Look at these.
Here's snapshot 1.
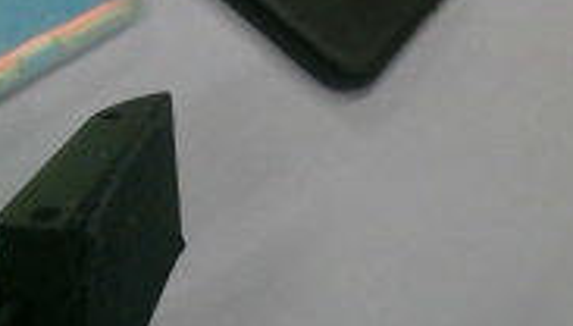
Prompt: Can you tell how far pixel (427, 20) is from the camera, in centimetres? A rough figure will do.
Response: 22 centimetres.

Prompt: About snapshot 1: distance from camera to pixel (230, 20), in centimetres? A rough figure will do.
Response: 20 centimetres.

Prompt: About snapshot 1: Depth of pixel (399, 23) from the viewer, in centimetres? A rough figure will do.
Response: 20 centimetres.

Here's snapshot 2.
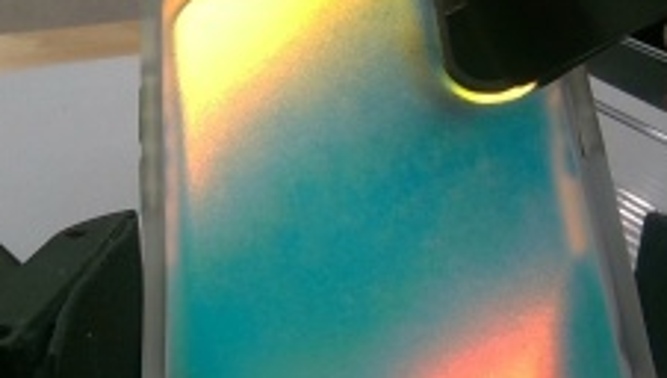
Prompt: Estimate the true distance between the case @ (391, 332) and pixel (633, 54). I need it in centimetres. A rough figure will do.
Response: 30 centimetres.

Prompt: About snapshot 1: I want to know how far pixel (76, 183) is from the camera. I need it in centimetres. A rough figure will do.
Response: 8 centimetres.

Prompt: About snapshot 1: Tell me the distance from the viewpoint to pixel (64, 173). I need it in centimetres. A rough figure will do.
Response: 8 centimetres.

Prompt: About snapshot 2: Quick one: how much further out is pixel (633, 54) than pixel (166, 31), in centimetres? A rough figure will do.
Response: 23 centimetres.

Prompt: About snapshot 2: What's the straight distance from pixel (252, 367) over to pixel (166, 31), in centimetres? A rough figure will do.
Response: 5 centimetres.

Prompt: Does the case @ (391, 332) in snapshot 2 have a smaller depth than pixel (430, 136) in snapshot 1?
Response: Yes.

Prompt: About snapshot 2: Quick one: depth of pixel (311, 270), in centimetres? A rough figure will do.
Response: 9 centimetres.

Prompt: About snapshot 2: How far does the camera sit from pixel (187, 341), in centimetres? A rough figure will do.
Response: 8 centimetres.

